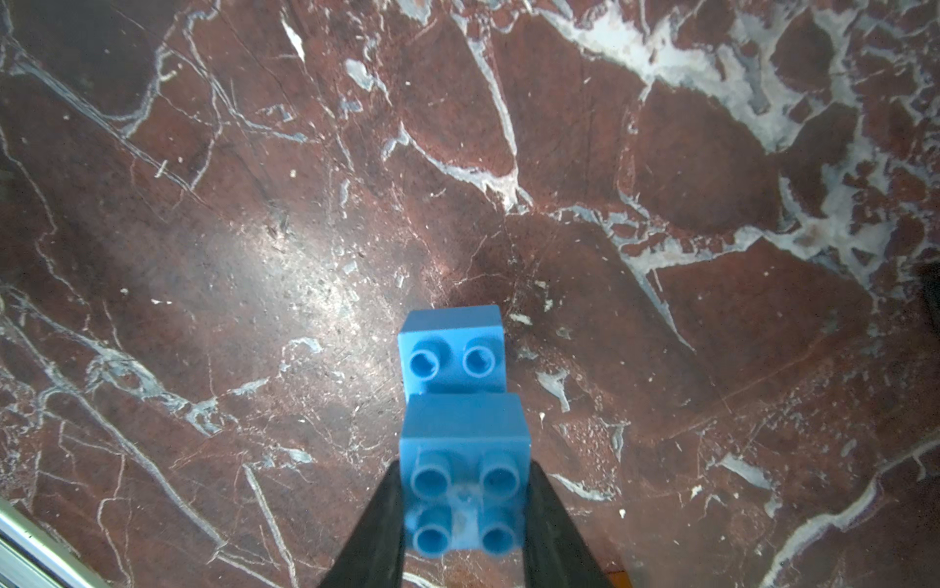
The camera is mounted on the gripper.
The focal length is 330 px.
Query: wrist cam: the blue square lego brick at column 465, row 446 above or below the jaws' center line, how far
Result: up by 2.2 cm
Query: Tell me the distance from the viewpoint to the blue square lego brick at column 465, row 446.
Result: 7.8 cm
